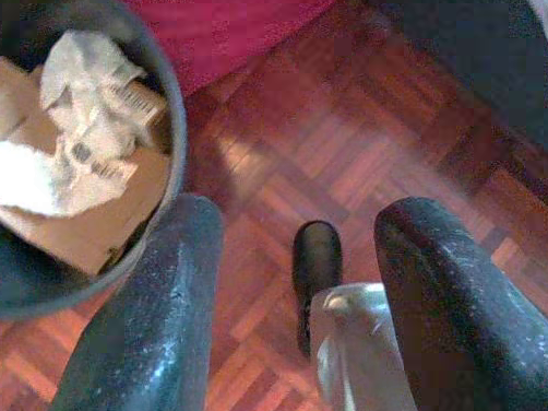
In terms of distance to the camera, between the spot at pixel (202, 373) and the spot at pixel (72, 218) the larger belongs to the spot at pixel (72, 218).
Between the spot at pixel (290, 39) and the spot at pixel (60, 194), the one closer to the camera is the spot at pixel (60, 194).
Seen from the camera, the spot at pixel (43, 332) lies at a depth of 64cm.
Behind the spot at pixel (469, 312), at a greater camera distance, sits the spot at pixel (32, 332), by 58cm.
